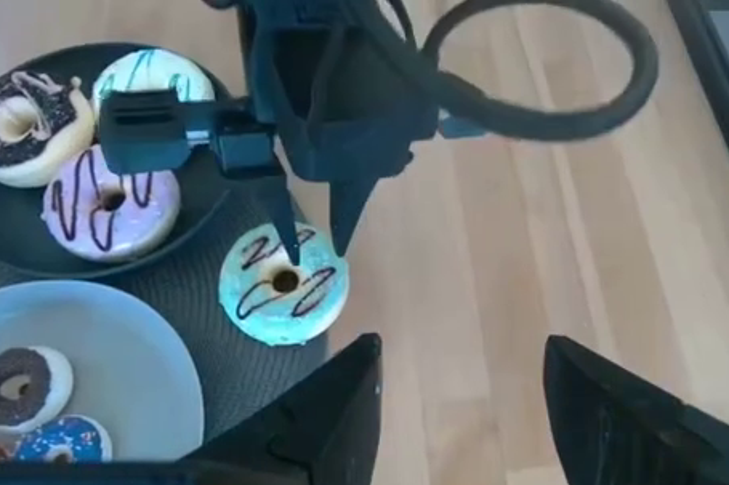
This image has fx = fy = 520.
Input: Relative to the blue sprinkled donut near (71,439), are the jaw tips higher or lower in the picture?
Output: higher
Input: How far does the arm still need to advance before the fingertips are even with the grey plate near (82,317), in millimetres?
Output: roughly 206 millimetres
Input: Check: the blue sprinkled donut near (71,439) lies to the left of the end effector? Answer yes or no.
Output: yes
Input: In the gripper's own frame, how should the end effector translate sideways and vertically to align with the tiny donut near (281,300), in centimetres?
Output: 9.5 centimetres left, 6.7 centimetres down
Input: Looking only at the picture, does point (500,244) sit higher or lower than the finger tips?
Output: higher
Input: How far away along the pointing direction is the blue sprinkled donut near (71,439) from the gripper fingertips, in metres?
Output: roughly 0.142 metres
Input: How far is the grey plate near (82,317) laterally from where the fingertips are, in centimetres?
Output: 22.7 centimetres left
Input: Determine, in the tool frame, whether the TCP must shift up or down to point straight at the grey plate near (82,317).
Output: down
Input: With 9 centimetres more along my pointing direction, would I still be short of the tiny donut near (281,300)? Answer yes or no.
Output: yes
